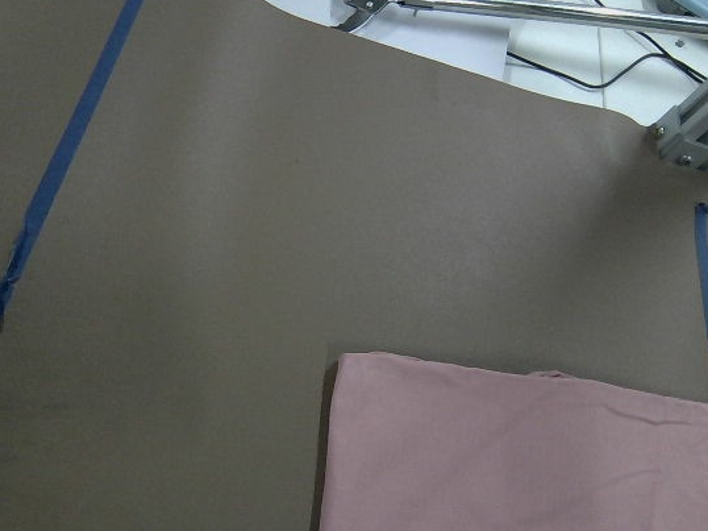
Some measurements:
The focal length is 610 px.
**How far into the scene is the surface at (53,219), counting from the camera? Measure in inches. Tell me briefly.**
The estimated depth of the surface at (53,219) from the camera is 12.1 in.

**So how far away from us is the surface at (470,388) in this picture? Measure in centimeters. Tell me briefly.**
The surface at (470,388) sits 32.6 cm from the camera.

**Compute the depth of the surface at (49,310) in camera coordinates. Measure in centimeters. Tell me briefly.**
The surface at (49,310) is at a depth of 28.6 cm.

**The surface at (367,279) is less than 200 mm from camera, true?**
Nope.

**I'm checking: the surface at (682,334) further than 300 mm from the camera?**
Yep.

